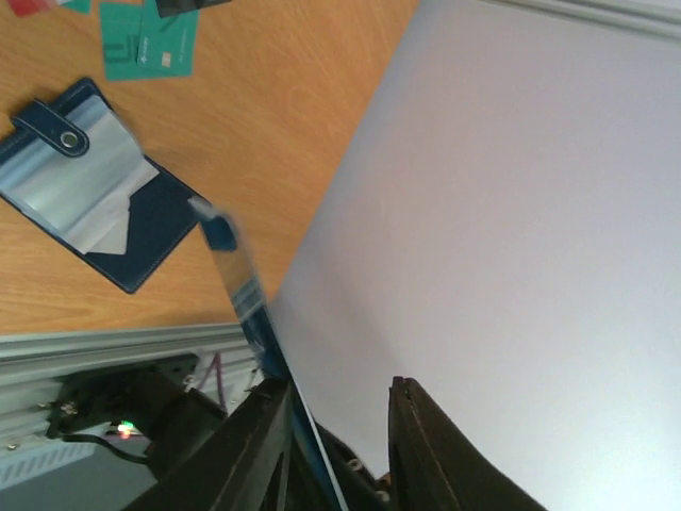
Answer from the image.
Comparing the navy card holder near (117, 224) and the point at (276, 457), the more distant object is the navy card holder near (117, 224).
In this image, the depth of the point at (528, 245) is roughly 649mm.
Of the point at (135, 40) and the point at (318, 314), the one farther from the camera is the point at (318, 314).
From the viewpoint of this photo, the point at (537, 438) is 617mm away.
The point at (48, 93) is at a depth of 289mm.
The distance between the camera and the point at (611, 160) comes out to 623mm.
